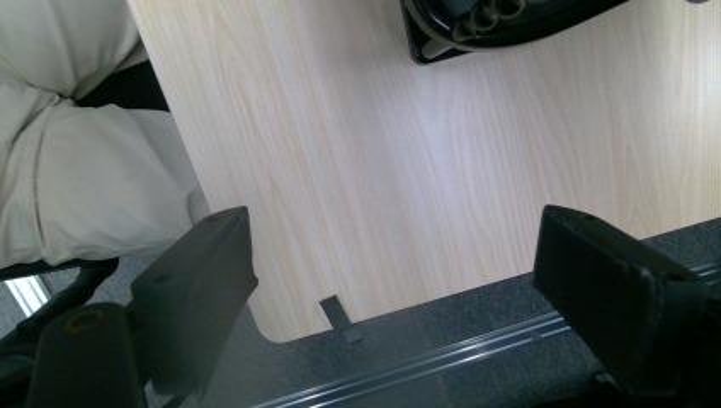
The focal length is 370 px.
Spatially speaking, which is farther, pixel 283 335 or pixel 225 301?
pixel 283 335

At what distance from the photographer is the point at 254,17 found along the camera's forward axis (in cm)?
33.1

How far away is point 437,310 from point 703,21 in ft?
3.053

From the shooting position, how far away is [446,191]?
381 millimetres

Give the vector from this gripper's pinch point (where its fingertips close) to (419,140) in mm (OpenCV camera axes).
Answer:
(50, -69, 253)

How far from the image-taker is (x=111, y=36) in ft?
1.490

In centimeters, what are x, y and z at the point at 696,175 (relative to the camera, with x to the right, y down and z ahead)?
(35.5, -2.9, 38.6)

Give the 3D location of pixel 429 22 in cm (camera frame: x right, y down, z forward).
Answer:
(4.7, -12.1, 24.7)

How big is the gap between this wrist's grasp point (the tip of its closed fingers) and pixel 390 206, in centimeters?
27.0

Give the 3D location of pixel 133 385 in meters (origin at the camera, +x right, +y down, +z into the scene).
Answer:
(-0.030, 0.024, 0.049)

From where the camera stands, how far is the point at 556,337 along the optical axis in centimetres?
116.8

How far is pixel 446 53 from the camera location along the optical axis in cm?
33.8

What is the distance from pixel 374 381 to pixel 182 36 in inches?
45.07

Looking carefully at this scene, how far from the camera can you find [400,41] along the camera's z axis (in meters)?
0.342

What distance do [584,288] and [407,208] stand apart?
1.002 feet

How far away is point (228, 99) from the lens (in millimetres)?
347

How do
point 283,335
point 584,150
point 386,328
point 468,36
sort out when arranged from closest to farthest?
point 468,36 < point 584,150 < point 283,335 < point 386,328

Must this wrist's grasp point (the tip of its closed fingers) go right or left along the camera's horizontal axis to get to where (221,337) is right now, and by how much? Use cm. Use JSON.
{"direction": "left", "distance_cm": 3.8}

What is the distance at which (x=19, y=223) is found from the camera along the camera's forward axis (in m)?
0.422

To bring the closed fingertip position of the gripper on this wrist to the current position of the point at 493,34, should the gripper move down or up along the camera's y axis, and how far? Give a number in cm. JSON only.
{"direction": "up", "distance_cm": 11.4}

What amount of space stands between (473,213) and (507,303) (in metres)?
0.867

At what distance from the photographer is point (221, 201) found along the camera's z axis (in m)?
0.371

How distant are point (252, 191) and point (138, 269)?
0.906m

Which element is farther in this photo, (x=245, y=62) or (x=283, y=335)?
(x=283, y=335)

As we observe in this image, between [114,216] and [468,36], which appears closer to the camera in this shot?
[468,36]

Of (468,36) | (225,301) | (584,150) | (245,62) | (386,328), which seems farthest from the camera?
(386,328)

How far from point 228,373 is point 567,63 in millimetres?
1224
